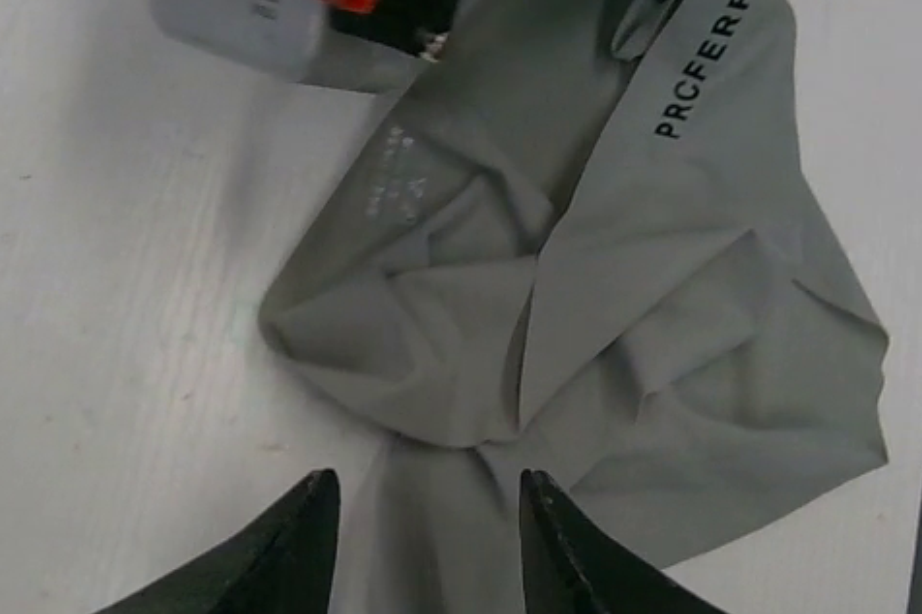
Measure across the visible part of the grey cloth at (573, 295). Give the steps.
Actual size ~ 17.7 cm
Opposite edges: (470, 20), (673, 560)
Size in pixels = sqrt((673 - 470)**2 + (560 - 20)**2) = 577 px
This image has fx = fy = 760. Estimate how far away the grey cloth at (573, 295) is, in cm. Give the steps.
Depth = focal length * actual size / size in pixels = 760 * 17.7 / 577 = 23.3 cm
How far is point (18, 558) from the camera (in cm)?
18.7
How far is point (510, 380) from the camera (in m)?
0.22
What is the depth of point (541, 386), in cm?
22.4
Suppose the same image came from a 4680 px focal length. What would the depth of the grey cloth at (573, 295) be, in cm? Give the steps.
Depth = focal length * actual size / size in pixels = 4680 * 17.7 / 577 = 143.6 cm
